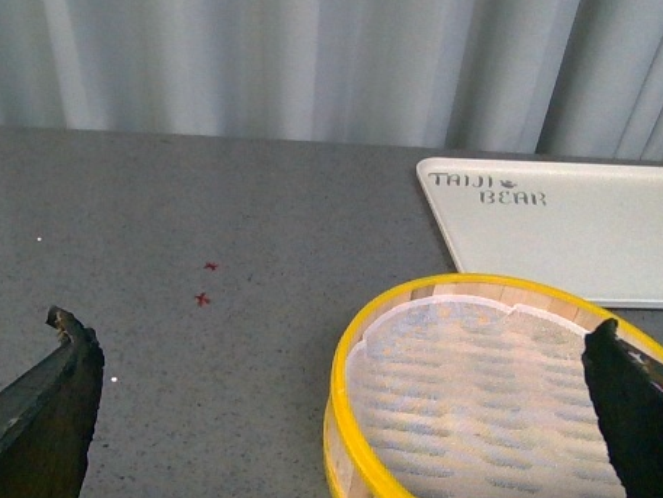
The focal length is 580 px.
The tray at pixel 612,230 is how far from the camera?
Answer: 64.0 centimetres from the camera.
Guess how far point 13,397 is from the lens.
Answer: It's roughly 7.6 centimetres from the lens.
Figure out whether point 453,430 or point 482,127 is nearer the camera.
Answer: I'd say point 453,430.
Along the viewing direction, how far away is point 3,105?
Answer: 73.6 centimetres.
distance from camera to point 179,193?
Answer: That's 63.3 centimetres.
